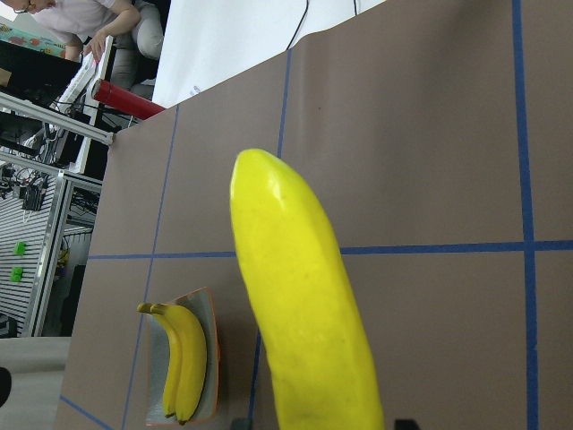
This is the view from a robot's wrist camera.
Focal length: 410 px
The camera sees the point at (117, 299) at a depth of 42.1in.
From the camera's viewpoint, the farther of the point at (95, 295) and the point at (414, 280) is the point at (95, 295).
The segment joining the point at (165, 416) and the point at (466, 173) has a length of 23.4in.
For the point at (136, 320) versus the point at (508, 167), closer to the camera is the point at (508, 167).
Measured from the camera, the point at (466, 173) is 19.9in away.
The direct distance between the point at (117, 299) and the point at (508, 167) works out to 37.6in.
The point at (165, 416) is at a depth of 26.8in.
